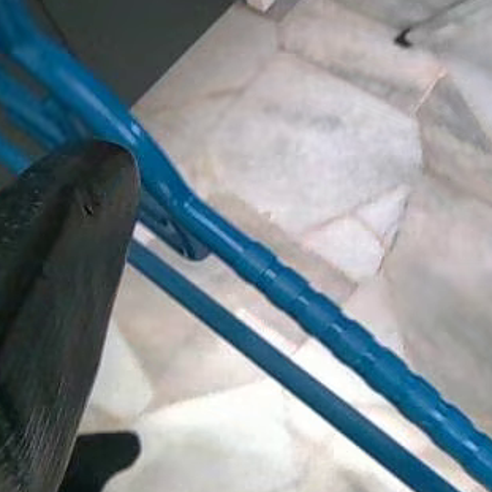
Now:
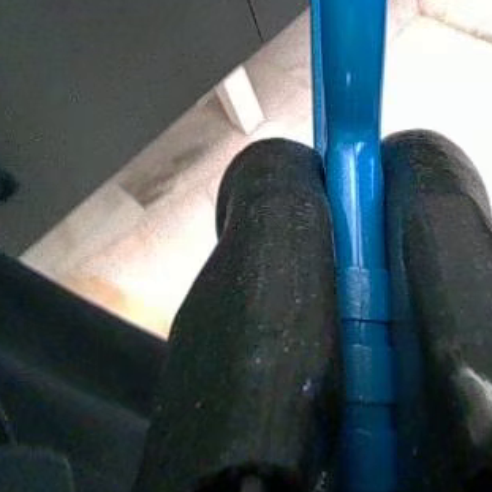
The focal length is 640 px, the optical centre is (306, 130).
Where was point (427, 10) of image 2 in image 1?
[287, 44]
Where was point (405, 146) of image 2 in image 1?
on the gripper
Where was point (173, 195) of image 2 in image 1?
hidden
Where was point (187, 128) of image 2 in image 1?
hidden
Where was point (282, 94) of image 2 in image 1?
hidden
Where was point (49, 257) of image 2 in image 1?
out of view
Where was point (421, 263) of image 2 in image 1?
on the gripper
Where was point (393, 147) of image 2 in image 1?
on the gripper
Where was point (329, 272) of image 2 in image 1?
on the gripper
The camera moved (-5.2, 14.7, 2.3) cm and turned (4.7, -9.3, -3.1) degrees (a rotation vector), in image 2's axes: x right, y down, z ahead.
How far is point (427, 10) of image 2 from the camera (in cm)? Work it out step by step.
Same point in image 1: (287, 44)
Lens distortion: small
With the camera's turn undone = (287, 44) rotated by (-4.7, 9.3, 3.1) degrees = (394, 98)
Disparity in y = 98 - 10 = 88 px
Pixels from centre = 98 - 130 = -32 px
Depth = (focal length * move down - pixels from centre * move ahead) / disparity = (640 * 14.7 - (-32) * 2.3) / 88 = (9408 - (-73.6)) / 88 = 9481.6 / 88 = 107.7 cm
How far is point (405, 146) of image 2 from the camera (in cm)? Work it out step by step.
Same point in image 1: it moves with the camera, so can't triangulate
Depth ≈ 9.4 cm
